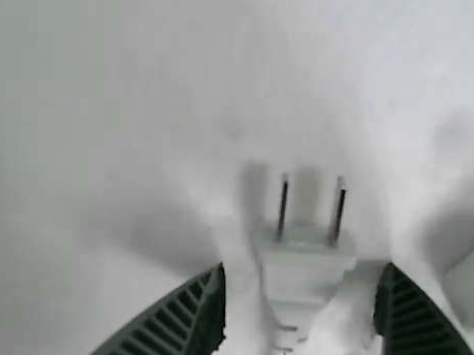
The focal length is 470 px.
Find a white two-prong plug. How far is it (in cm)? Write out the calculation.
Position in the image: (307, 259)
Opposite edges: (262, 274), (355, 260)
Size in the image = √((355 - 262)² + (274 - 260)²) = 94 px
Actual size ≈ 2.4 cm
Distance = focal length × actual size / size in the image = 470 × 2.4 / 94 = 12.0 cm
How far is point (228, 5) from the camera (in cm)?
10.3
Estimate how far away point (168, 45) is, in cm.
10.7
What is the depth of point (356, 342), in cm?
14.4
